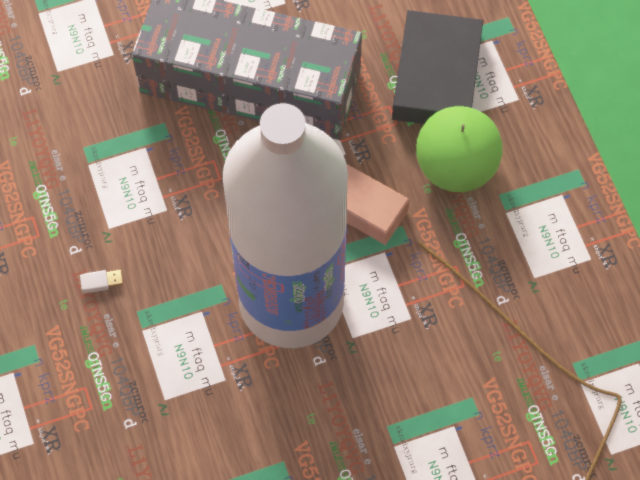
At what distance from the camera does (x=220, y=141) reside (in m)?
1.423

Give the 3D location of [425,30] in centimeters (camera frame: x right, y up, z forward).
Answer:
(9.3, 18.4, 143.6)

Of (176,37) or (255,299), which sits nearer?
(255,299)

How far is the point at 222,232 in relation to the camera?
1388 mm

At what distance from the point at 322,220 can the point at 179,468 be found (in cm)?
28.2

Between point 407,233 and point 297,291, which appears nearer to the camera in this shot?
point 297,291

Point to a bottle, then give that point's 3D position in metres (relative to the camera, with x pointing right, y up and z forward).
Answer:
(287, 228), at (-0.022, 0.008, 1.131)

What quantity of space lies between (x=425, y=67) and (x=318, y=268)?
0.289 metres

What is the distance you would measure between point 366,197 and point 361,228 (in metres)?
0.028

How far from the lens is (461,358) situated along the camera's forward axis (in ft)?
4.402

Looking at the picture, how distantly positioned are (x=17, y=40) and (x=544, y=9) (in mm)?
1106

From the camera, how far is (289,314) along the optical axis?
1.276 metres

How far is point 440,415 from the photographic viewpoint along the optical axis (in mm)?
1322

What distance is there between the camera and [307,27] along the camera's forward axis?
1.390 m

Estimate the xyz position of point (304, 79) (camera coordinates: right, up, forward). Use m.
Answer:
(-0.013, 0.134, 1.370)

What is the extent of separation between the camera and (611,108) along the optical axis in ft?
7.597

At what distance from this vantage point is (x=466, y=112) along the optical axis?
136.3cm

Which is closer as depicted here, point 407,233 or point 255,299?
point 255,299
